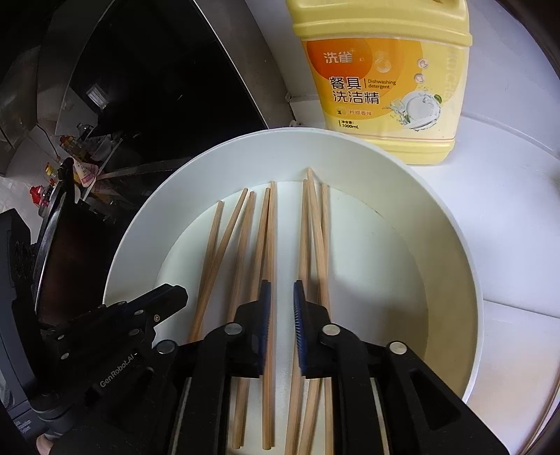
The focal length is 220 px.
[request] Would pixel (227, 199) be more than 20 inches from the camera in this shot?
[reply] no
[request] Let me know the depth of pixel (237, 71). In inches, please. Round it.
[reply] about 6 inches
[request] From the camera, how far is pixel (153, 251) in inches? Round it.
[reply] about 8 inches
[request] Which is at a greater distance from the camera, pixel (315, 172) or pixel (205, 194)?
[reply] pixel (205, 194)
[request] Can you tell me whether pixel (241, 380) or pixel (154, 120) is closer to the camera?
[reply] pixel (241, 380)
